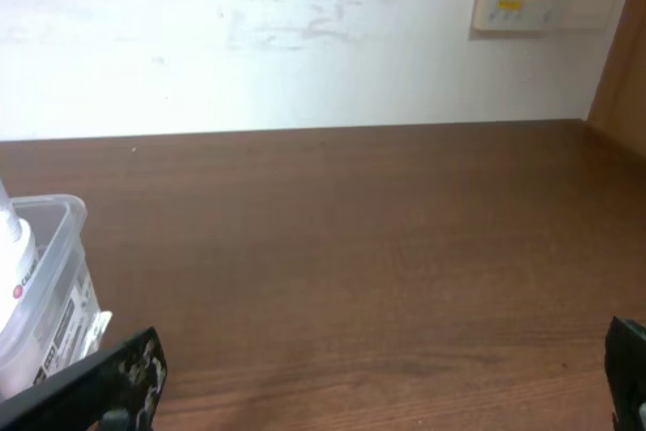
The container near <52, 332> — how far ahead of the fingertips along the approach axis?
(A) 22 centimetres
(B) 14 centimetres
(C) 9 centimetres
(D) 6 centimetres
(C) 9 centimetres

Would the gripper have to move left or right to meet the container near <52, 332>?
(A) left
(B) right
(A) left

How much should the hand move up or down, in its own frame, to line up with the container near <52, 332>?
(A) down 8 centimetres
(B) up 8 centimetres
(A) down 8 centimetres

